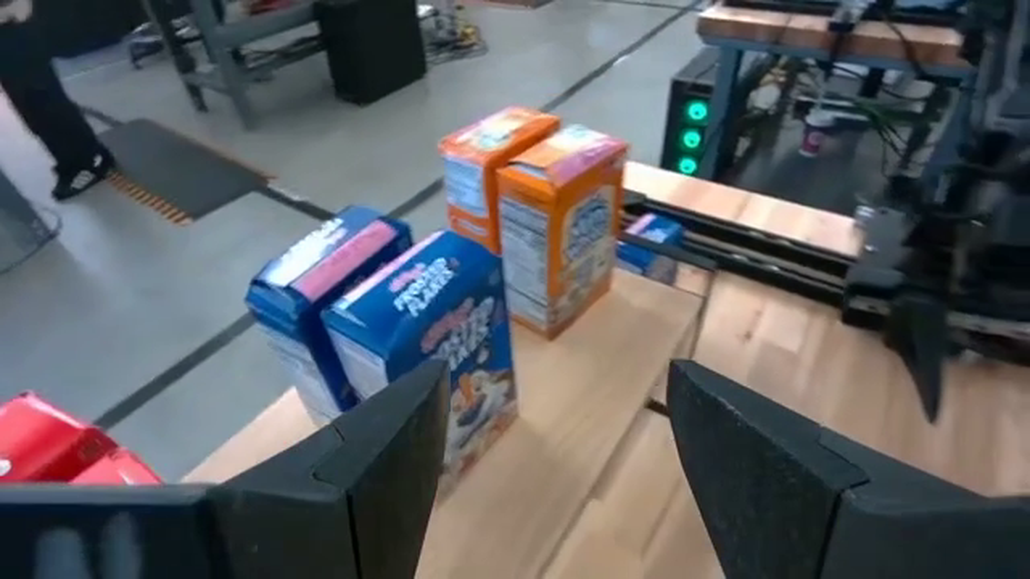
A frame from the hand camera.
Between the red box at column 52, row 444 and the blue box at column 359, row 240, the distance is 132 mm.
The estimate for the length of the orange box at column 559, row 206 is 134 mm.
